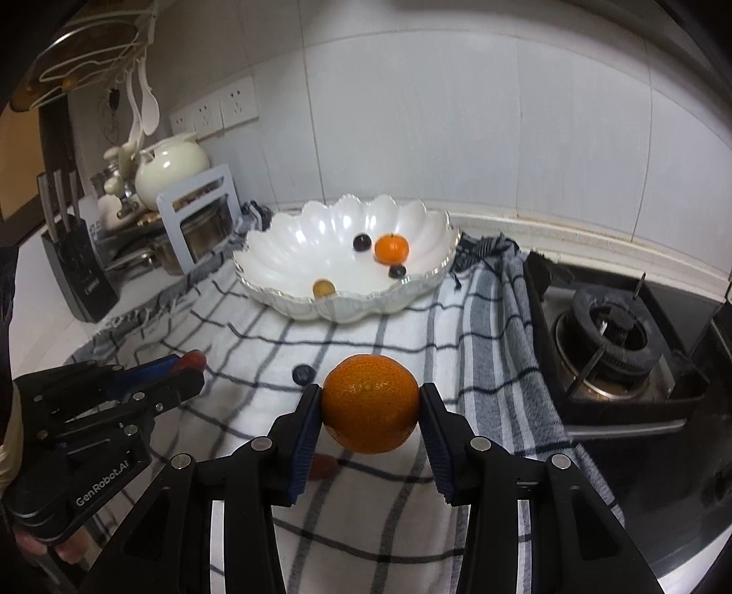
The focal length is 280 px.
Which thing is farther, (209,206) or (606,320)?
(209,206)

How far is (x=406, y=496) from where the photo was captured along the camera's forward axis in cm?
16.4

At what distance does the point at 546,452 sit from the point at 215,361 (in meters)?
0.321

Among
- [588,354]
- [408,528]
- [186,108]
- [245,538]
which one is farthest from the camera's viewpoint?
[186,108]

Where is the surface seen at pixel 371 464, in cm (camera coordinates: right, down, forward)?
(0.1, 11.0, 18.7)

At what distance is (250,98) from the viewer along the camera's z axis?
14.39 inches

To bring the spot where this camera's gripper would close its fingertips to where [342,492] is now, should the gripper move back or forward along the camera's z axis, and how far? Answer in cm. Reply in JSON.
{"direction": "forward", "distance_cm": 4.1}

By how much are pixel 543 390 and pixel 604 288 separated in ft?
0.597

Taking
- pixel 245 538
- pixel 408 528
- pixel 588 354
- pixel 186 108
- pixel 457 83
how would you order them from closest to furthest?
1. pixel 245 538
2. pixel 408 528
3. pixel 588 354
4. pixel 457 83
5. pixel 186 108

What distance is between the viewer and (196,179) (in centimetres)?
37.8

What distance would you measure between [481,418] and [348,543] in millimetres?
132

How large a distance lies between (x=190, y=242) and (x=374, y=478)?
0.466 metres

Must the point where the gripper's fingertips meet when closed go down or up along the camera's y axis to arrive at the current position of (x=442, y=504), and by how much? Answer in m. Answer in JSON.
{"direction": "down", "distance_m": 0.093}

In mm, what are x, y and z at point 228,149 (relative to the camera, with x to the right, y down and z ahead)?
(-288, -334, 447)

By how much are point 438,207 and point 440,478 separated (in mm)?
441

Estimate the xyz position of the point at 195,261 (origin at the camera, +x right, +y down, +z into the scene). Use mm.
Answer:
(-309, -94, 424)

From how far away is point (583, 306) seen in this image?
0.222m

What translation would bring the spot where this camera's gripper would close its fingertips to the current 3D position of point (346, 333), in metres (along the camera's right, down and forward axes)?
(-0.026, -0.016, 0.167)

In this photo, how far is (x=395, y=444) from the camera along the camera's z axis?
10.9 cm

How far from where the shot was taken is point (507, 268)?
12.00 inches

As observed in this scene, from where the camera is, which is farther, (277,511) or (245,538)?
(277,511)

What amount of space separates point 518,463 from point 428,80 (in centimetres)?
45.7

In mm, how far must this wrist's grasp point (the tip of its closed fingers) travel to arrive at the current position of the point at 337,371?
23

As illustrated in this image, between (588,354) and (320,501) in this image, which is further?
(588,354)

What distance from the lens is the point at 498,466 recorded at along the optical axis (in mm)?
63

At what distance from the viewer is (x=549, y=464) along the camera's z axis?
61 mm

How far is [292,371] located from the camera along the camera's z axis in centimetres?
24.9
